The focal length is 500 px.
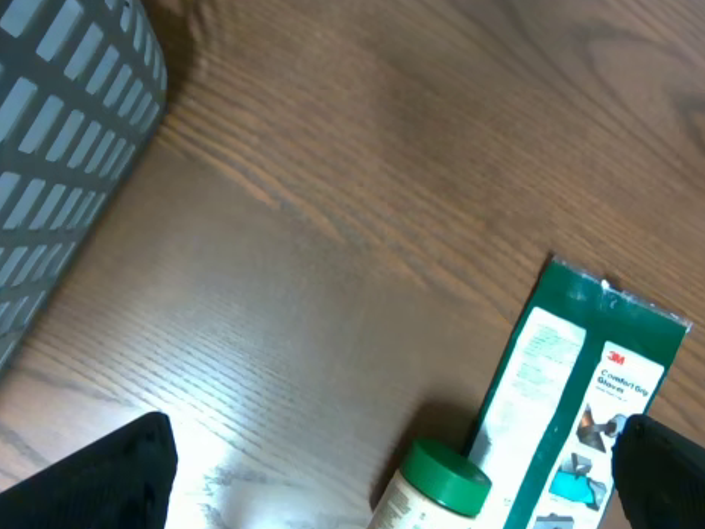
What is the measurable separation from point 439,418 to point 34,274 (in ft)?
0.98

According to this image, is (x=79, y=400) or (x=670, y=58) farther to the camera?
(x=670, y=58)

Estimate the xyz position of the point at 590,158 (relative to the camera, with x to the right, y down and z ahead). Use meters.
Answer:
(0.202, -0.090, 0.404)

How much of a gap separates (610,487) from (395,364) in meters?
0.21

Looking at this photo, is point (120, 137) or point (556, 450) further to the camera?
point (556, 450)

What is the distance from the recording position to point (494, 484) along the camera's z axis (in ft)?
1.27

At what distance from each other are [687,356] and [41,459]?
527mm

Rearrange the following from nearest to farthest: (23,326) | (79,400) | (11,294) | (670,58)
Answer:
(11,294), (23,326), (79,400), (670,58)

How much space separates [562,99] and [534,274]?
0.15 metres

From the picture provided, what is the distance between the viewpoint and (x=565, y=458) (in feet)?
1.28

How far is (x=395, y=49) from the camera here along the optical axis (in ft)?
1.29

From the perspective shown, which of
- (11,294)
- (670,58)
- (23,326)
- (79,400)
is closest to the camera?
(11,294)

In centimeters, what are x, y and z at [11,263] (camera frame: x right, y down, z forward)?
(-17.8, 0.0, 27.1)

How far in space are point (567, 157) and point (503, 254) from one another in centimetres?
10.0

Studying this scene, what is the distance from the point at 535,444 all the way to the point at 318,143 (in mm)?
297

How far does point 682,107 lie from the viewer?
1.344ft

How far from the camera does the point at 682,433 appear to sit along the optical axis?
0.41m

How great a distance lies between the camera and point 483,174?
398 millimetres

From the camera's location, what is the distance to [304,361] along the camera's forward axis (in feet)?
1.27

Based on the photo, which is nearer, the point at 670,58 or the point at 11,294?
the point at 11,294

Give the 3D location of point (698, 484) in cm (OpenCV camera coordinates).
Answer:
(4.9, 3.1, 6.5)

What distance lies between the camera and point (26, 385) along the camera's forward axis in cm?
37.6

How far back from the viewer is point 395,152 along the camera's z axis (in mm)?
393
